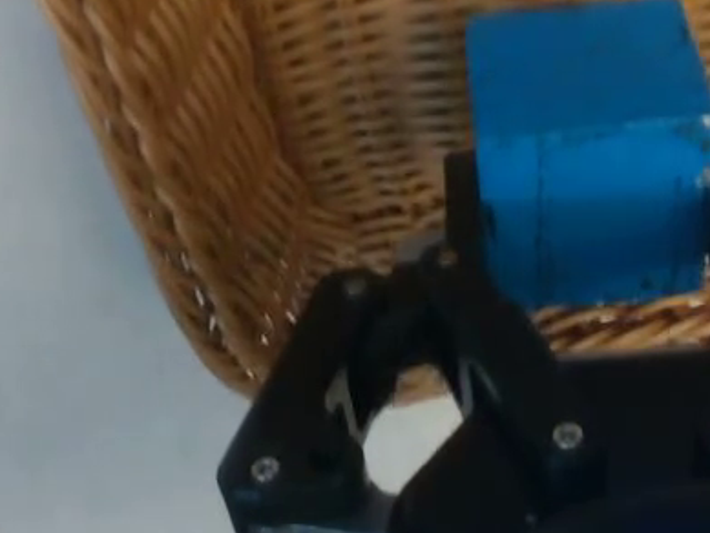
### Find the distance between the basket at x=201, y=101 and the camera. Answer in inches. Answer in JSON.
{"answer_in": 11.1}

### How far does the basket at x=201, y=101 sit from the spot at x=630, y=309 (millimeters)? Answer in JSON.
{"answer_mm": 127}

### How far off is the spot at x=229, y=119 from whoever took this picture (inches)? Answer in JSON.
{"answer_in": 11.6}

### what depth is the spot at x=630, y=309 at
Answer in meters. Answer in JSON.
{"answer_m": 0.302}

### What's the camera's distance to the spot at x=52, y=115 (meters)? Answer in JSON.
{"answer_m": 0.334}

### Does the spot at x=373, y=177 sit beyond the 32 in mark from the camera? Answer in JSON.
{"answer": false}

